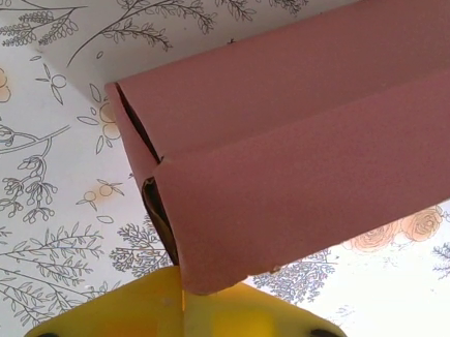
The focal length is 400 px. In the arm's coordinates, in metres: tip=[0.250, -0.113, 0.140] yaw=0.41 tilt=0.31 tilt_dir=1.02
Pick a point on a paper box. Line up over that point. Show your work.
Paper box: at (278, 144)
Where the gripper would land: (120, 141)
Gap right in the image ≈ 0.033 m
Gap up in the image ≈ 0.026 m
Image right, in the arm's axes = (cos(yaw), sin(yaw)) = (cos(0.41), sin(0.41)) = (0.917, 0.399)
Image up, in the arm's axes = (-sin(yaw), cos(yaw)) = (-0.399, 0.917)
Move = gap right × image right + gap up × image up = 0.033 × (0.917, 0.399) + 0.026 × (-0.399, 0.917) = (0.020, 0.037) m
New position = tip + move = (0.250, -0.113) + (0.020, 0.037) = (0.270, -0.076) m
Distance to move = √(0.020² + 0.037²) = 0.042 m
Lined up before the move (within 0.02 m)? 0.042 ≥ 0.02, so no
